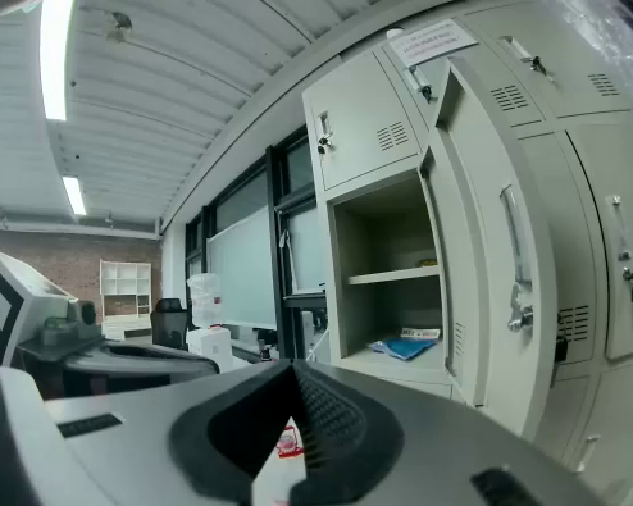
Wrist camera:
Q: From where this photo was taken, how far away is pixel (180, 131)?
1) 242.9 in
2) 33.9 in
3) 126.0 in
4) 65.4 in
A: 4
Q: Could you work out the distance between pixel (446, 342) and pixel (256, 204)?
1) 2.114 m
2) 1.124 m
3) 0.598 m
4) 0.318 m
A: 1
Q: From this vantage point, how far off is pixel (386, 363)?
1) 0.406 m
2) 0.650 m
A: 1
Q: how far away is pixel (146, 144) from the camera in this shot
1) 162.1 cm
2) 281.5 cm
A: 1
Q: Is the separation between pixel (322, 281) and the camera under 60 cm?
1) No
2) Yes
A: 1
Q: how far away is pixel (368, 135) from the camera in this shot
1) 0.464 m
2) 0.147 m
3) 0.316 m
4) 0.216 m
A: 1
